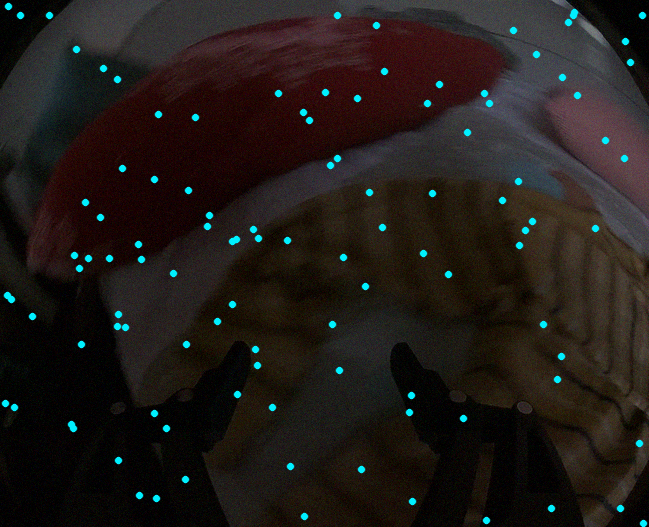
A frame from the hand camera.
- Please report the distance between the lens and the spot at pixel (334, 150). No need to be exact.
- around 33 centimetres
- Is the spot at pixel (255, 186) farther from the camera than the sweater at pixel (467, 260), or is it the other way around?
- the spot at pixel (255, 186)
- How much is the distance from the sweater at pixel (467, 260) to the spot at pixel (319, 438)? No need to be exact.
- around 19 centimetres
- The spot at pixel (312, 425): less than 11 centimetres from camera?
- no
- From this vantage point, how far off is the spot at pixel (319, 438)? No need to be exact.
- around 16 centimetres
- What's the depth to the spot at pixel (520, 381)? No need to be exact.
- around 11 centimetres
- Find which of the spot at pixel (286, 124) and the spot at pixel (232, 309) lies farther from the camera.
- the spot at pixel (286, 124)
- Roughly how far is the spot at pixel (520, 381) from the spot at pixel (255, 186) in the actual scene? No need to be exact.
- around 40 centimetres
